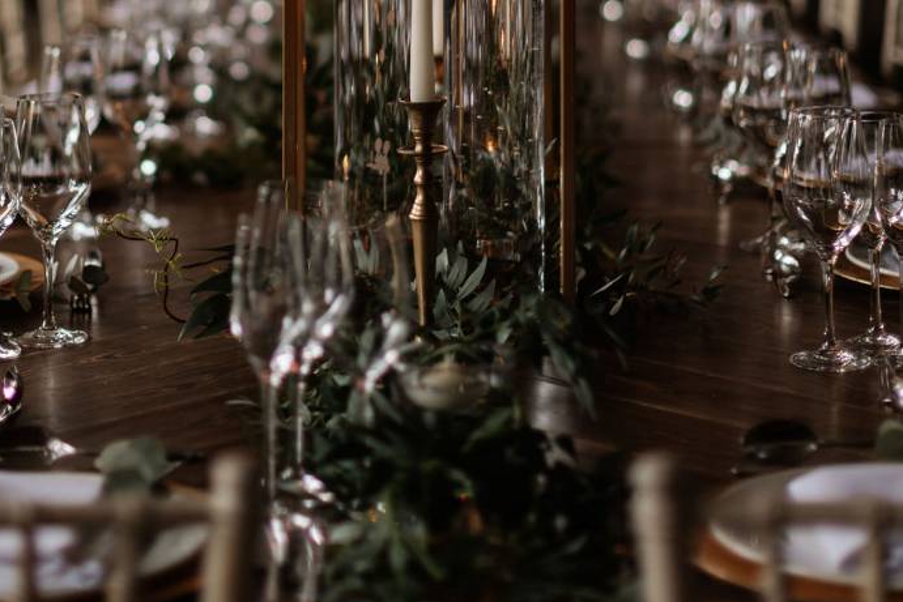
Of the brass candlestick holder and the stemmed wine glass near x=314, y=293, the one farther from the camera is the brass candlestick holder.
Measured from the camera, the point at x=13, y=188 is 2.39 m away.
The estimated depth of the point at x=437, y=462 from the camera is 1.83 m.
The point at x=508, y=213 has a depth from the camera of 2.45 m.
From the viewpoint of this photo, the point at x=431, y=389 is 1.93 m away.
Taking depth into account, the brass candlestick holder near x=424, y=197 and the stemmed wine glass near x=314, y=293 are 0.46 m apart.
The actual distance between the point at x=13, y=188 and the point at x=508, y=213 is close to 0.54 m.
